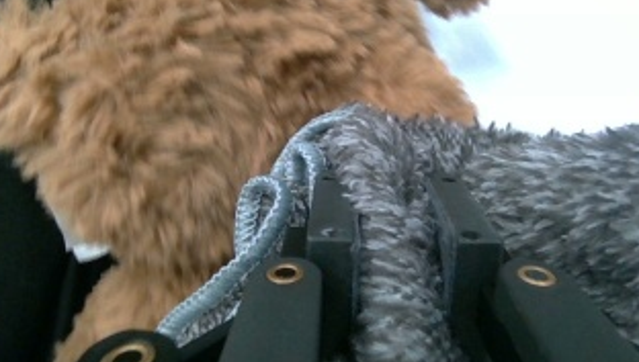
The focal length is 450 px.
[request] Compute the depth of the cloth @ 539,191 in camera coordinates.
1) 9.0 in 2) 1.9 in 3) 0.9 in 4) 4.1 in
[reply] 4
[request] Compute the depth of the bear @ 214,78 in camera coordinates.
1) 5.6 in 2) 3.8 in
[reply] 1
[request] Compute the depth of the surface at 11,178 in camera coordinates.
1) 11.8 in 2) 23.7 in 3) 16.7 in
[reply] 1
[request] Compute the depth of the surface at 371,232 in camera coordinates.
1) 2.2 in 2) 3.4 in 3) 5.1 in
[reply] 2
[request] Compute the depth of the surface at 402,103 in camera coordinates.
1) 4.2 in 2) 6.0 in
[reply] 2
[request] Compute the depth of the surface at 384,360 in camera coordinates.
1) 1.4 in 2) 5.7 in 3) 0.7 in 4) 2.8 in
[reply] 4
